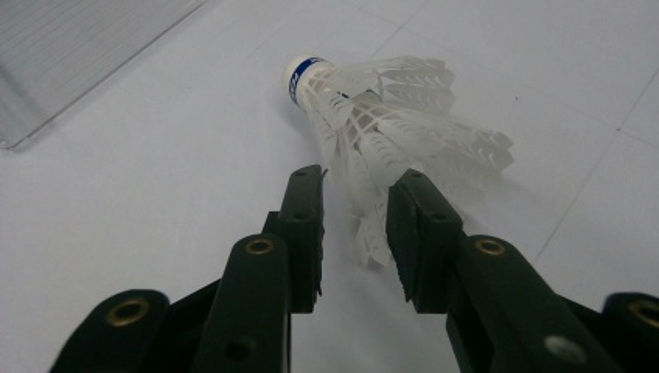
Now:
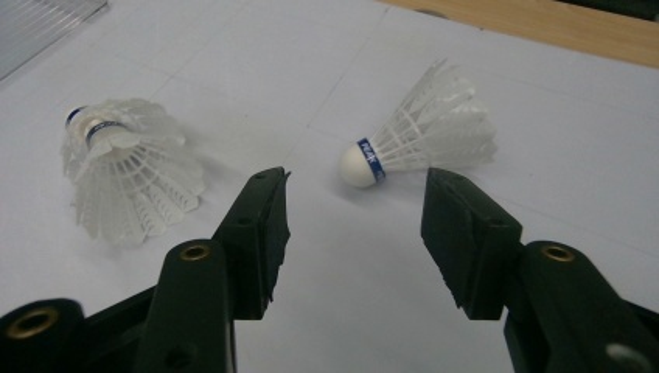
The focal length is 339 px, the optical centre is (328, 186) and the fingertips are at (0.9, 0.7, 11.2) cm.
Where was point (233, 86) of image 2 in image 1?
[490, 53]
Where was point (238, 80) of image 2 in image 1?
[495, 45]
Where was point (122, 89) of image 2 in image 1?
[334, 38]
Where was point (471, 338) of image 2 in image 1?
out of view
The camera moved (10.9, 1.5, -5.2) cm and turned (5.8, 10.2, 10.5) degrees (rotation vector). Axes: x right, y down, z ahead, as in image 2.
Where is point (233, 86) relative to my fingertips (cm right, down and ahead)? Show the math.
Match in image 1: (490, 53)
Lens distortion: small
Without the rotation = (490, 53) rotated by (-5.8, -10.2, -10.5) degrees = (396, 78)
Disparity in x = 396 − 233 = 163 px
Pixels from centre = 396 − 328 = 68 px
Depth = (focal length × move right − pixels from centre × move ahead) ÷ disparity = (339 × 10.9 − 68 × (-5.2)) ÷ 163 = (3695.1 − (-353.6)) ÷ 163 = 4048.7 ÷ 163 = 24.8 cm
Right of the camera = (x − centre x) × depth ÷ focal length = (233 − 328) × 24.8 ÷ 339 = -6.9 cm
Down from the camera = (y − centre y) × depth ÷ focal length = (86 − 186) × 24.8 ÷ 339 = -7.3 cm
From the fingertips = (right, down, depth) − fingertips = (-6.9, -7.3, 24.8) − (0.9, 0.7, 11.2) = (-7.8, -8.0, 13.6) cm
Would the fingertips close on that exact spot? no
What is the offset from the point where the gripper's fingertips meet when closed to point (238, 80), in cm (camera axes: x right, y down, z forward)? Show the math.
Match in image 1: (495, 45)
Lens distortion: small
Without the rotation = (495, 45) rotated by (-5.8, -10.2, -10.5) degrees = (399, 71)
Disparity in x = 399 − 238 = 161 px
Pixels from centre = 399 − 328 = 71 px
Depth = (focal length × move right − pixels from centre × move ahead) ÷ disparity = (339 × 10.9 − 71 × (-5.2)) ÷ 161 = (3695.1 − (-369.2)) ÷ 161 = 4064.3 ÷ 161 = 25.2 cm
Right of the camera = (x − centre x) × depth ÷ focal length = (238 − 328) × 25.2 ÷ 339 = -6.7 cm
Down from the camera = (y − centre y) × depth ÷ focal length = (80 − 186) × 25.2 ÷ 339 = -7.9 cm
From the fingertips = (right, down, depth) − fingertips = (-6.7, -7.9, 25.2) − (0.9, 0.7, 11.2) = (-7.6, -8.6, 14.0) cm
Would the fingertips close on that exact spot? no
